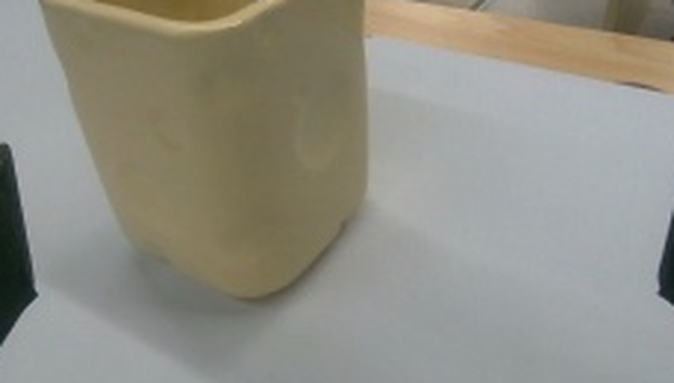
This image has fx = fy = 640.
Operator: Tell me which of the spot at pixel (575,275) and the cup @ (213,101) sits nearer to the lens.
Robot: Pretty sure it's the cup @ (213,101).
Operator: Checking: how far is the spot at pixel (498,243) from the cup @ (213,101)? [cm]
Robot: It comes to 13.2 cm.
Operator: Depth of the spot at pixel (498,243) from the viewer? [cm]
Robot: About 25.3 cm from the camera.
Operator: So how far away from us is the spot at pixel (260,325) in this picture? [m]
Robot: 0.228 m.
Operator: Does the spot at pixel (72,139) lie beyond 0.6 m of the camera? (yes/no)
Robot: no
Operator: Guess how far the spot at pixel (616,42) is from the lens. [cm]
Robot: Depth: 41.5 cm.
